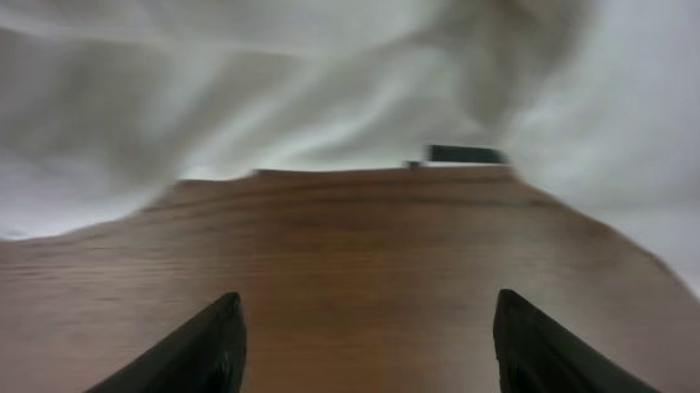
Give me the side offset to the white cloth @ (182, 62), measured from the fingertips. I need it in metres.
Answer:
Approximately 0.058 m left.
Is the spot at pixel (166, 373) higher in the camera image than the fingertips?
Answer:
No.
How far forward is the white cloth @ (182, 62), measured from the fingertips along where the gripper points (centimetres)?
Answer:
5.6 cm more.
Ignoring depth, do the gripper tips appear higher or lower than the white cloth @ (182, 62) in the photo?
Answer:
In the photo, the gripper tips appear lower than the white cloth @ (182, 62).
